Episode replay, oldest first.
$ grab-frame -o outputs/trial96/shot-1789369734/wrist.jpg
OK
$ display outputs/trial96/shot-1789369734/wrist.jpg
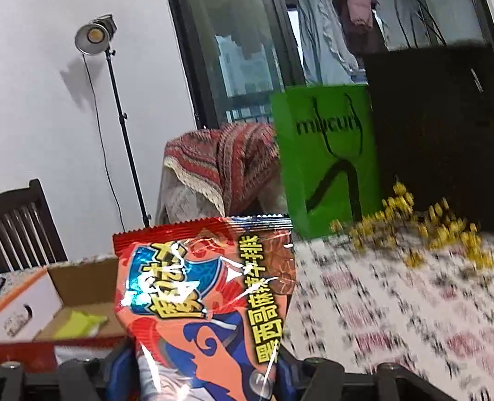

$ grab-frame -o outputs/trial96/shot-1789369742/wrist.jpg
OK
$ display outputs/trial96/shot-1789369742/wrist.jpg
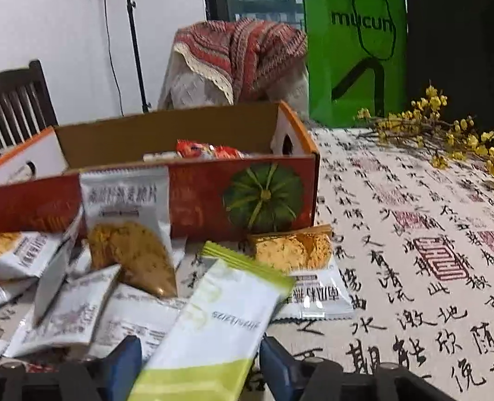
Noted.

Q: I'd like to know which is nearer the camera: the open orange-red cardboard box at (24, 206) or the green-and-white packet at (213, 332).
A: the green-and-white packet
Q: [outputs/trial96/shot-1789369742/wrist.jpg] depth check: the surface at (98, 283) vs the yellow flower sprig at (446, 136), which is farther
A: The yellow flower sprig at (446, 136), by depth.
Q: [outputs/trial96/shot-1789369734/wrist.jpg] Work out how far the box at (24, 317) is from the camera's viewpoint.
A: I'd say 37.8 cm.
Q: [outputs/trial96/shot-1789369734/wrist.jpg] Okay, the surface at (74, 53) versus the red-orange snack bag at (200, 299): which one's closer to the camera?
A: The nearer one is the red-orange snack bag at (200, 299).
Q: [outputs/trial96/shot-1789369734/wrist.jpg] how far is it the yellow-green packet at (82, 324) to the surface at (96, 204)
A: 152.0 cm
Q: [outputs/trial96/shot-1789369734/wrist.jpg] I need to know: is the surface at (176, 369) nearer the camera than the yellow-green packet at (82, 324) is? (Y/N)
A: Y
